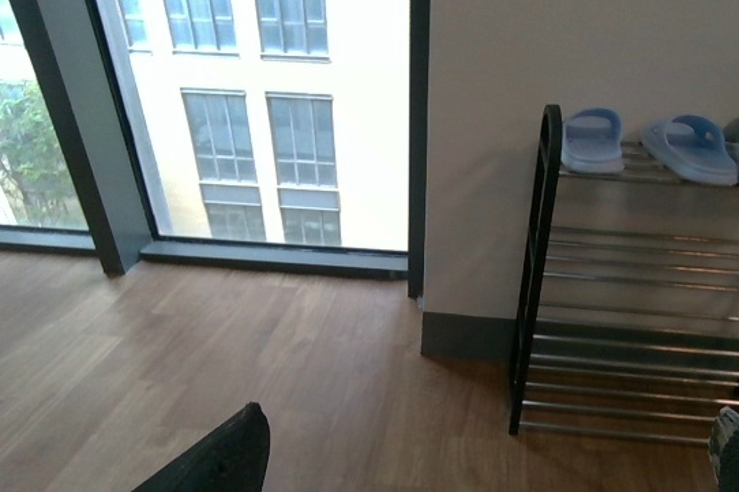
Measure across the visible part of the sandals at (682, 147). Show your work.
Real span ≈ 11.6 cm
Opposite edges: (642, 142), (728, 153)
Span in the image = √((728 - 642)² + (153 - 142)²) = 87 px
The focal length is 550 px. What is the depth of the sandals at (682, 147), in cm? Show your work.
Distance = focal length · real span / span in the image = 550 · 11.6 / 87 = 73.3 cm
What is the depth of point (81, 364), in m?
1.078
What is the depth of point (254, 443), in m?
0.093
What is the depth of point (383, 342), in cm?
116.8
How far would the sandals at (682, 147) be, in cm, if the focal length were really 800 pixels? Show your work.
Distance = focal length · real span / span in the image = 800 · 11.6 / 87 = 106.7 cm
